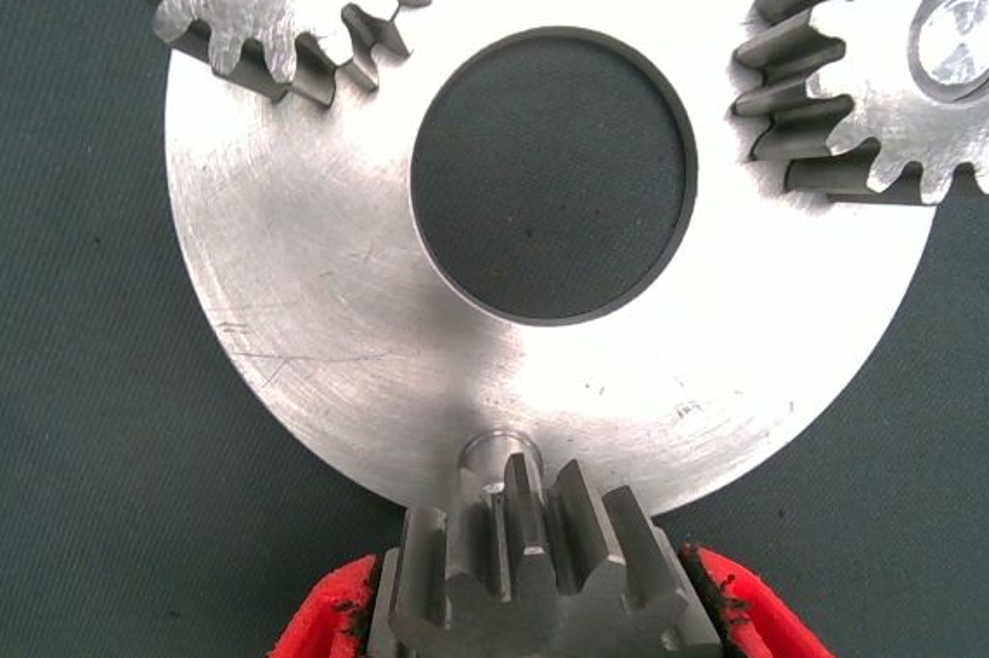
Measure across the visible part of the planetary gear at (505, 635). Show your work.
Physical span ≈ 3.9 cm
Edges: (369, 637), (713, 632)
Apparent span = √((713 - 369)² + (637 - 632)²) = 344 px
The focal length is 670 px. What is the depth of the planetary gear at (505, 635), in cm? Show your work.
Distance = focal length × physical span / apparent span = 670 × 3.9 / 344 = 7.6 cm
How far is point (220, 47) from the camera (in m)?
0.086
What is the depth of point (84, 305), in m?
0.132
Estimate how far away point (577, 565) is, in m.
0.075
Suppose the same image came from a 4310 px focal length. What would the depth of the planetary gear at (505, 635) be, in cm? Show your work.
Distance = focal length × physical span / apparent span = 4310 × 3.9 / 344 = 48.9 cm
